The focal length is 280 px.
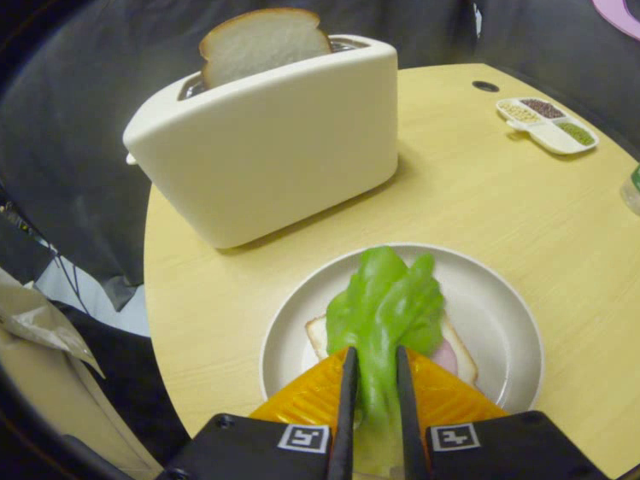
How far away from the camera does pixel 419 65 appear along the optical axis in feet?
2.004

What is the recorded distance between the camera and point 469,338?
0.170 metres

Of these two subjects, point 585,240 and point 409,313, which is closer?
point 409,313

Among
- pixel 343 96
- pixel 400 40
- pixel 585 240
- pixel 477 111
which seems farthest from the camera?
pixel 400 40

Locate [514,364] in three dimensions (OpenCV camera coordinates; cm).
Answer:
(13.2, 10.4, 14.4)

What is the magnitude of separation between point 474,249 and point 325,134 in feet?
0.566

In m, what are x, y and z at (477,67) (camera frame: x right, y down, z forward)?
(0.344, -0.492, 0.472)

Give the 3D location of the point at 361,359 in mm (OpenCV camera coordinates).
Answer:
(18, 69, 128)

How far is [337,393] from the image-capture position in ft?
0.311

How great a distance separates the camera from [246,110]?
0.153 metres

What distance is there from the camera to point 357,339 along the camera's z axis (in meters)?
0.140

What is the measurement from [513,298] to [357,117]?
0.617 feet

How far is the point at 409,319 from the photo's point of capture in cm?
14.3

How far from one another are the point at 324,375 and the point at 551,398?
0.643ft

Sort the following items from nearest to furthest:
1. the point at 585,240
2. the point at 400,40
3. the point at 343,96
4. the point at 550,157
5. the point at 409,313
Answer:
the point at 409,313 < the point at 343,96 < the point at 585,240 < the point at 550,157 < the point at 400,40

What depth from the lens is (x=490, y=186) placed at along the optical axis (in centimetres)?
25.9

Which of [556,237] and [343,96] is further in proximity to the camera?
[556,237]

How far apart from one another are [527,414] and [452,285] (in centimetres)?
14.5

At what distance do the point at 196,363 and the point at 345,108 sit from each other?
0.271 metres

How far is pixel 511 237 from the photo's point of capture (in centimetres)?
22.2

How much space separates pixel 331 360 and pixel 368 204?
19.2 cm

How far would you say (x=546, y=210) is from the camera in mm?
226

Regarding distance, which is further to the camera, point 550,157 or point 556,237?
point 550,157
